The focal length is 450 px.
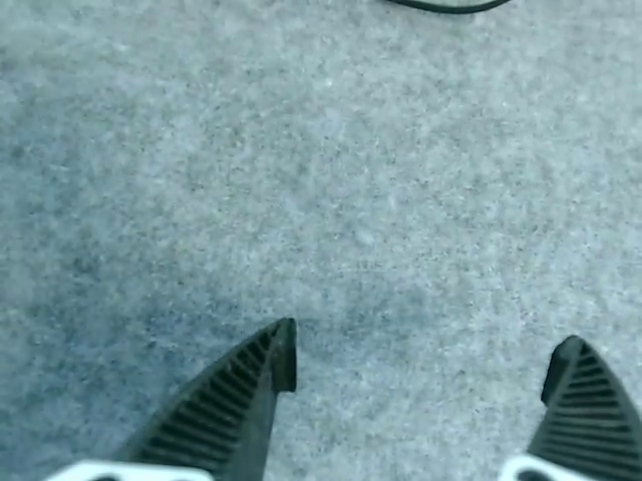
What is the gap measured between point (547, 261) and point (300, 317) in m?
0.099

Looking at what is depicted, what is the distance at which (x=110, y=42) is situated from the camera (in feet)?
0.620

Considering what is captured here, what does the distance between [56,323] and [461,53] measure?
195 mm

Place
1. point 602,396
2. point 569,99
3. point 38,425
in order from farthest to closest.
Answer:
point 569,99 → point 38,425 → point 602,396

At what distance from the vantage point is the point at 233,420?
89mm

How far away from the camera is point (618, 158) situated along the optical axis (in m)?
0.196

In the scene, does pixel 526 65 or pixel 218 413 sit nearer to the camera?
pixel 218 413

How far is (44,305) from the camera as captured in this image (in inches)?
6.11

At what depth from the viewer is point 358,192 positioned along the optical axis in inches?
7.05

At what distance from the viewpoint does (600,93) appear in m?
0.206

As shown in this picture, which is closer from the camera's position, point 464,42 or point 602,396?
point 602,396

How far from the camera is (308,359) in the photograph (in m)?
0.158

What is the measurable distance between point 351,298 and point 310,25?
122 mm

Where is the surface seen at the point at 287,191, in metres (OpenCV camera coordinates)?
(-0.012, -0.017, 0.176)

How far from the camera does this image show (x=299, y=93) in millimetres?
190

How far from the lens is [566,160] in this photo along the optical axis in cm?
19.3

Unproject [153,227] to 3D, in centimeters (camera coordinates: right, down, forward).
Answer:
(-6.0, -0.3, 16.7)

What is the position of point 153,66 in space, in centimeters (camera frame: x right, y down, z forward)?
(-6.7, -7.0, 18.8)

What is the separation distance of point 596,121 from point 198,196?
0.174m

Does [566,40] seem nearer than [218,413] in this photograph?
No

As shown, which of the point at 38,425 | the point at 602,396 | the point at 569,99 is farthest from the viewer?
the point at 569,99

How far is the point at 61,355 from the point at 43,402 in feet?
0.050

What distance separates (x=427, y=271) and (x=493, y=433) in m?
0.060
